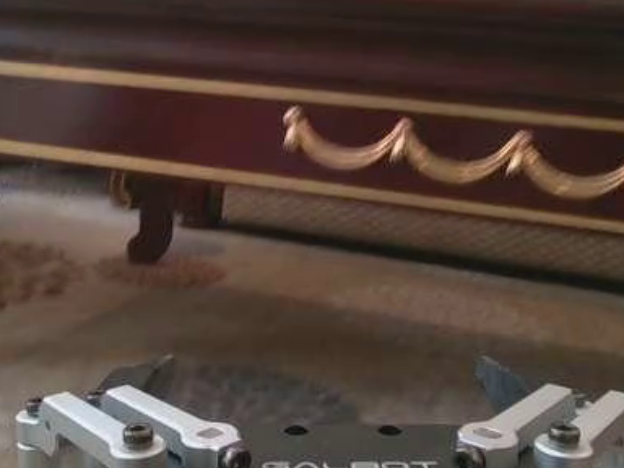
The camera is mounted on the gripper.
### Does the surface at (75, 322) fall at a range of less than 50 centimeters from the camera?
No.

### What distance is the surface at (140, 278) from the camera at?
Around 134.7 centimeters.

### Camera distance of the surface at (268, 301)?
Around 129.2 centimeters.

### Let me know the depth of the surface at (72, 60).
Around 67.6 centimeters.

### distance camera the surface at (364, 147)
Around 62.1 centimeters.

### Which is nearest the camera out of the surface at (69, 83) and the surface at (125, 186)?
The surface at (69, 83).

